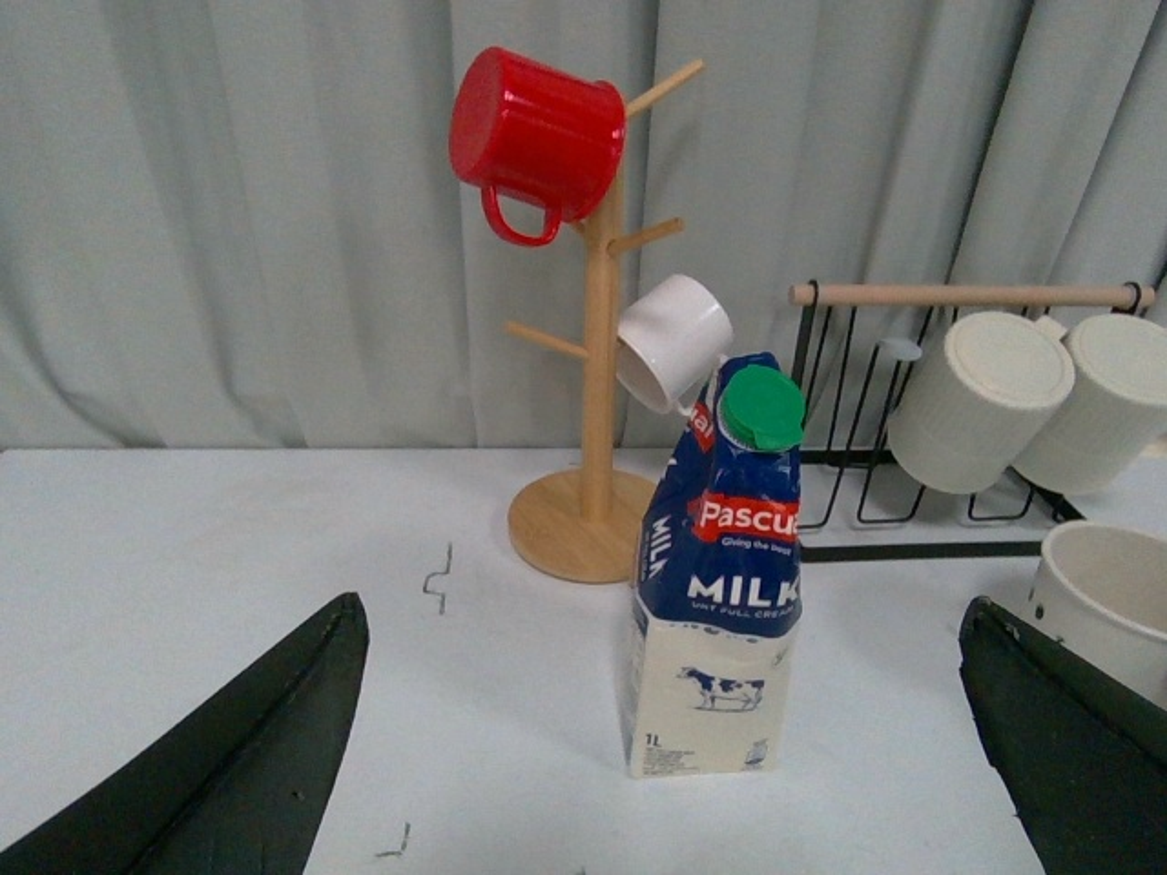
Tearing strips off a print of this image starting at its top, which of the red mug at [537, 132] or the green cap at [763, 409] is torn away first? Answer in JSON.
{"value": "the red mug"}
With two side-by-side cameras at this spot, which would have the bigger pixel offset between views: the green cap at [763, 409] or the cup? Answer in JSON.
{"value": "the green cap"}
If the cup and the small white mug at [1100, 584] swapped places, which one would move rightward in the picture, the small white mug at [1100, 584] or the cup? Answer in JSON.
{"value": "the cup"}
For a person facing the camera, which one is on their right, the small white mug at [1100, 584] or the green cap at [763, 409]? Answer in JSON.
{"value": "the green cap"}
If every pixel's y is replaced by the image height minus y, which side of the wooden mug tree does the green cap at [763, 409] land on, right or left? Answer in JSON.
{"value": "right"}
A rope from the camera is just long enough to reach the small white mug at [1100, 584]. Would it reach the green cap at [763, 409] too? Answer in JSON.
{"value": "yes"}
